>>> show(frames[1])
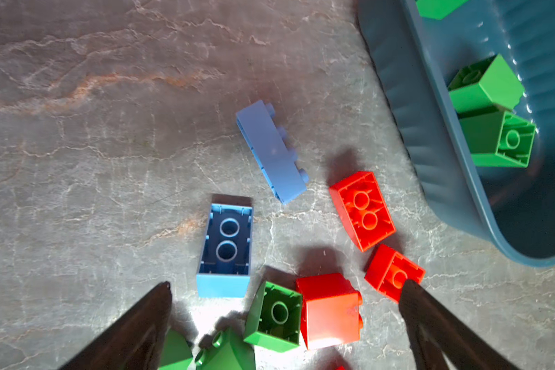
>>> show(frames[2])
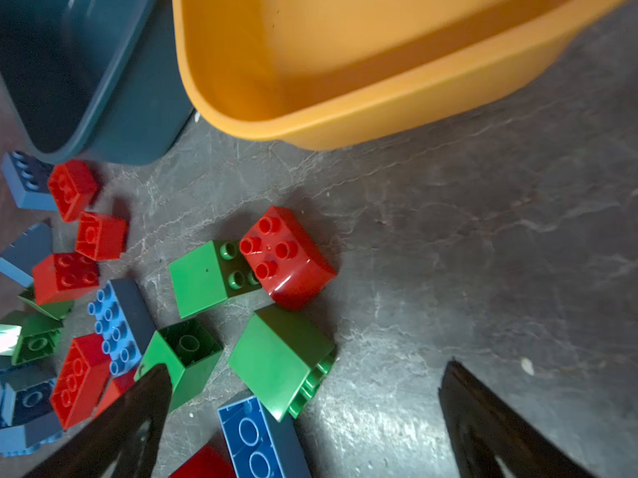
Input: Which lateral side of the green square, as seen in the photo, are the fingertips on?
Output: Right
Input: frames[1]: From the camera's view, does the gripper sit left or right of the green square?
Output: Left
